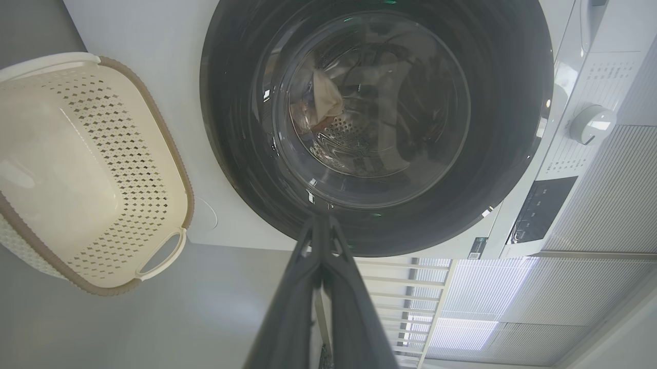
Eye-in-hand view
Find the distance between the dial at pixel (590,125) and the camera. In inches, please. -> roughly 12.8 inches
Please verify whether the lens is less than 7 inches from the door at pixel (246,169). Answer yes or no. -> no
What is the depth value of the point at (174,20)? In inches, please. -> roughly 13.0 inches
